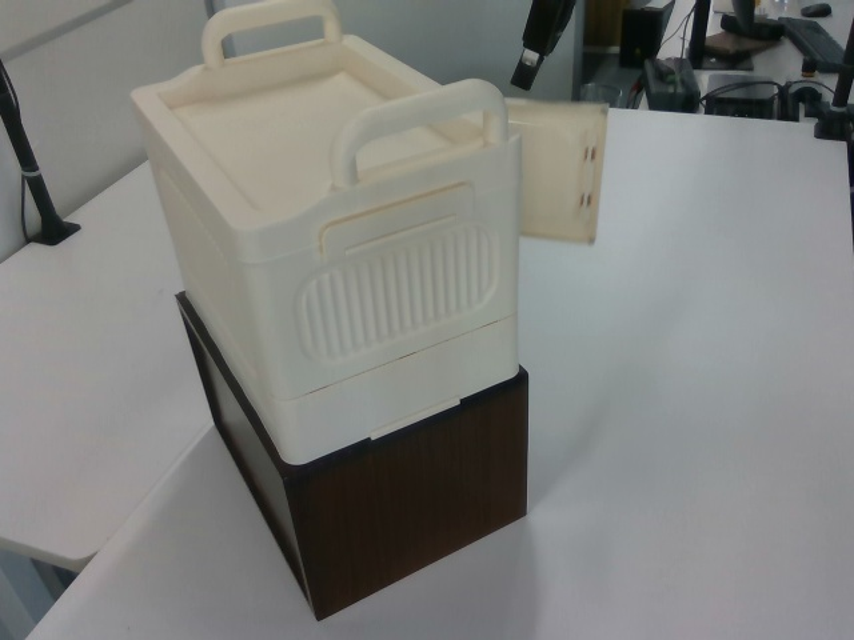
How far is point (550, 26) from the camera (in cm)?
81.0
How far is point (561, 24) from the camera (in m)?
0.836
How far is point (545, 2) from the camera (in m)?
0.794
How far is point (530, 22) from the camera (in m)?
0.817
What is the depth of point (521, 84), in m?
0.871
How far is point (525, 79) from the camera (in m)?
0.862
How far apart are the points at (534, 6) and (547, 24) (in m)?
0.023
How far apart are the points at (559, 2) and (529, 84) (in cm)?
9.9
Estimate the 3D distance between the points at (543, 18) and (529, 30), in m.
0.020
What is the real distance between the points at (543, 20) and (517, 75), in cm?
6.9
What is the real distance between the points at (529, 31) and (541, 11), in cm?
2.7
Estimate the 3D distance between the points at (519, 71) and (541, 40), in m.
0.041
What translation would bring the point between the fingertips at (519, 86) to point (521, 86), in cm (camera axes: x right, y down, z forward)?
0.1, 0.2, -0.7
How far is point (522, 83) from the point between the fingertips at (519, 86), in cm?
0.8
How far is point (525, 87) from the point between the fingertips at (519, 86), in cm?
1.0
